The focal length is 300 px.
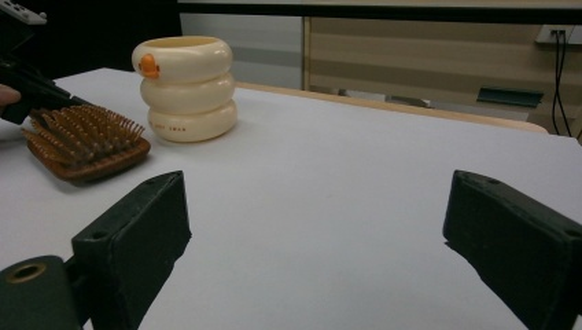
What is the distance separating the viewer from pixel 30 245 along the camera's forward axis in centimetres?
20.0

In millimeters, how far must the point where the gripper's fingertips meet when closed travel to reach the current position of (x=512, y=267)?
63

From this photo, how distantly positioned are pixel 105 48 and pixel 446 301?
1.684 metres

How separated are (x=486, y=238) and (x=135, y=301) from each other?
90 millimetres

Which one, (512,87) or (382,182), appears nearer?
(382,182)

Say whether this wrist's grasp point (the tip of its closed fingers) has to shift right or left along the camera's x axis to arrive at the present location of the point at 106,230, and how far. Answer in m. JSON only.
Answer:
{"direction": "left", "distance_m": 0.047}

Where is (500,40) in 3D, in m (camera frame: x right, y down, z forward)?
(0.805, -0.475, 1.133)

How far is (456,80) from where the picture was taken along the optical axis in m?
1.263

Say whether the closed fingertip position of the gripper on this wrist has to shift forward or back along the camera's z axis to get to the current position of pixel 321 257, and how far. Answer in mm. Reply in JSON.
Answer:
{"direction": "forward", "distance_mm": 77}

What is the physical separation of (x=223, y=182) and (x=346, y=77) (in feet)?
4.337

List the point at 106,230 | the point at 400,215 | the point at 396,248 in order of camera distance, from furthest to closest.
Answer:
the point at 400,215, the point at 396,248, the point at 106,230

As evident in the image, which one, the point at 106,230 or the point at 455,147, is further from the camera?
the point at 455,147

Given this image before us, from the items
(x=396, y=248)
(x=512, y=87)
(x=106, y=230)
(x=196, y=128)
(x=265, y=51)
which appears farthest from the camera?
(x=265, y=51)

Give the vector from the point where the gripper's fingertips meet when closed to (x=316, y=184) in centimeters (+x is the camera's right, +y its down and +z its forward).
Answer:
(1.4, 1.1, 14.7)

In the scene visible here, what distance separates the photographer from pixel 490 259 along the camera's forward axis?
80mm

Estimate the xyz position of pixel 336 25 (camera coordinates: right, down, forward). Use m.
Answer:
(0.214, -0.635, 1.359)

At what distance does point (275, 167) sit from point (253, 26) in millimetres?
1411

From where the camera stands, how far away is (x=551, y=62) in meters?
1.097

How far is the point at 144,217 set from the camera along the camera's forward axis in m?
0.071

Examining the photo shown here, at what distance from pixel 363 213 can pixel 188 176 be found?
0.157 metres

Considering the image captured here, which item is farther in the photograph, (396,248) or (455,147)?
(455,147)

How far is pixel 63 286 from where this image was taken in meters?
0.052

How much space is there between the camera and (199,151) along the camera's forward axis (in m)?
0.314

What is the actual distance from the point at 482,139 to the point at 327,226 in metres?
0.235

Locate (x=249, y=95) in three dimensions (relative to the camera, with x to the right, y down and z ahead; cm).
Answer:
(-6.6, -11.0, 47.7)

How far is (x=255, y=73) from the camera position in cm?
161.4

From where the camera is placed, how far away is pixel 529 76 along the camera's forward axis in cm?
114.5
